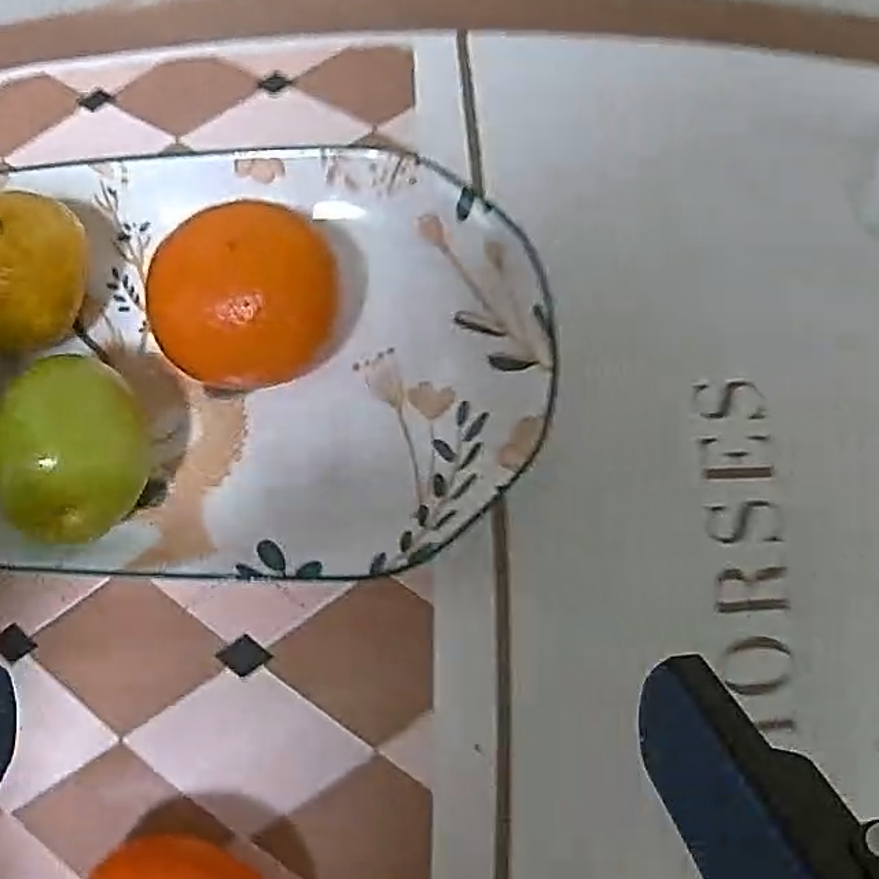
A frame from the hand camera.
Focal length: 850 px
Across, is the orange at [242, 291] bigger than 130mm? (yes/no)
no

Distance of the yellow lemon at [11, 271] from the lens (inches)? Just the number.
10.4

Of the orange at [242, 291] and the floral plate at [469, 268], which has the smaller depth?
orange

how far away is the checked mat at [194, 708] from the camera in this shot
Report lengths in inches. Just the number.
10.5

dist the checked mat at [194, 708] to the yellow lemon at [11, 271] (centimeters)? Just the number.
15.6

